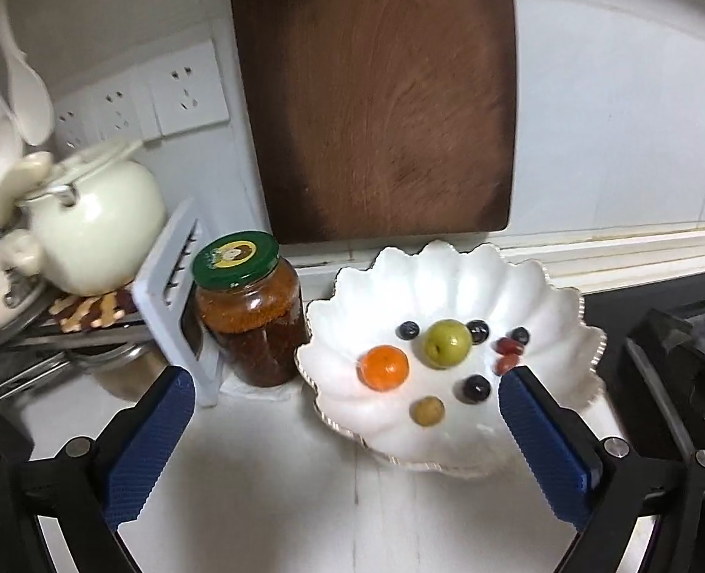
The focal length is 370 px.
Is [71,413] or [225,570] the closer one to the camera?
[225,570]

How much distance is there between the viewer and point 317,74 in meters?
0.303

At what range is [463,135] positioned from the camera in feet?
1.104

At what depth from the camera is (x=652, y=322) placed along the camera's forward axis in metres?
0.300

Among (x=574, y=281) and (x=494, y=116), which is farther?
(x=574, y=281)

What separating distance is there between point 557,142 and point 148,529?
58.9cm

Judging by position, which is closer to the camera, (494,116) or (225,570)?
(225,570)

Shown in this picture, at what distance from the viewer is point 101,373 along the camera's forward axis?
335mm

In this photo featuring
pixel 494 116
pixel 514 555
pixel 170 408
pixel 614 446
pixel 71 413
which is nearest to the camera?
pixel 614 446

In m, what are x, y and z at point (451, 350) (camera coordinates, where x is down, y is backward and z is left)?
(0.062, -0.344, -0.094)

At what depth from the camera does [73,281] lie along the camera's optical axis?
0.283 metres

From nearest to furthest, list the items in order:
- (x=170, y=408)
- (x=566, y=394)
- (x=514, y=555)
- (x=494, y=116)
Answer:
(x=170, y=408)
(x=514, y=555)
(x=566, y=394)
(x=494, y=116)

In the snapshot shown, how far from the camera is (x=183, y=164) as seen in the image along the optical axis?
384mm

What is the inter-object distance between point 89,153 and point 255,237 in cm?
20.5

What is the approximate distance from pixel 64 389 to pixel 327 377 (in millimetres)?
380

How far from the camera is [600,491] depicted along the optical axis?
5.8 centimetres

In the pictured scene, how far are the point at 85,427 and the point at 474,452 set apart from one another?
16.77 inches

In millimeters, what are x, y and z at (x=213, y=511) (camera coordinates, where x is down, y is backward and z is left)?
(202, -271, 121)

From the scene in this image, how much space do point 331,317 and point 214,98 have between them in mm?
262

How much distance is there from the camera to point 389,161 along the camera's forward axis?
357 mm

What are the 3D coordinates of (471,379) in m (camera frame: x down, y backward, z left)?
(0.087, -0.324, -0.109)

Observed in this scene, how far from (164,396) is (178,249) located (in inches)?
10.62

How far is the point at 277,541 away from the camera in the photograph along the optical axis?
249 millimetres
